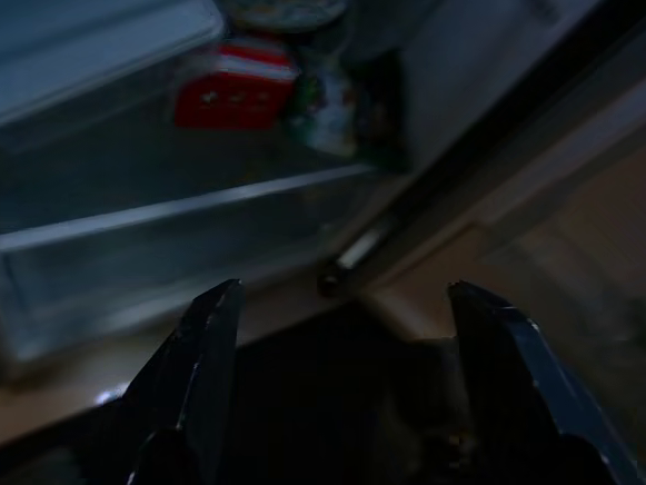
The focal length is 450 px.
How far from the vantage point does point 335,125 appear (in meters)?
0.573

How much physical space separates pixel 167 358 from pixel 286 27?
0.507 meters

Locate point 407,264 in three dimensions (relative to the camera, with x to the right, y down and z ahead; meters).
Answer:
(0.155, 0.040, 0.841)

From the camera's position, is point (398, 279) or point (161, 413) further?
point (398, 279)

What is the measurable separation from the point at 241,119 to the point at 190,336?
1.588 feet

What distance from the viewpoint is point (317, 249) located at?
882 mm

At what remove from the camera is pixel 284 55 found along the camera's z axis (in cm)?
51.0

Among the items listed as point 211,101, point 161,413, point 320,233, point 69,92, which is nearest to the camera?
point 161,413

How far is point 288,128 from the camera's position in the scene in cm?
56.4

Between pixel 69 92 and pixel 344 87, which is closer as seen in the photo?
pixel 69 92

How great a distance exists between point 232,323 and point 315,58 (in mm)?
532

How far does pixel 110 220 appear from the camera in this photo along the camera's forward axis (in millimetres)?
444

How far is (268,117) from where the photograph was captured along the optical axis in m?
0.550

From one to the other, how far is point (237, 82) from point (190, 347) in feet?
1.449

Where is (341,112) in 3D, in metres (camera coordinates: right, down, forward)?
(0.024, -0.163, 0.574)

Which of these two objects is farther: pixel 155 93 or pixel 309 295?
pixel 309 295

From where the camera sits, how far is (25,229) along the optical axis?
400mm

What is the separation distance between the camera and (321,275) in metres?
0.920

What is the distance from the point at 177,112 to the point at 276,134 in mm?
139

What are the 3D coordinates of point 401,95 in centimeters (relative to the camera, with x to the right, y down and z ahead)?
(11.2, -20.9, 64.9)

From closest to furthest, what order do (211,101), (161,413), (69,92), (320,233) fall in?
1. (161,413)
2. (69,92)
3. (211,101)
4. (320,233)

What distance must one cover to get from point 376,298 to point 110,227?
1.872 ft

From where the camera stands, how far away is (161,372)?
0.243ft
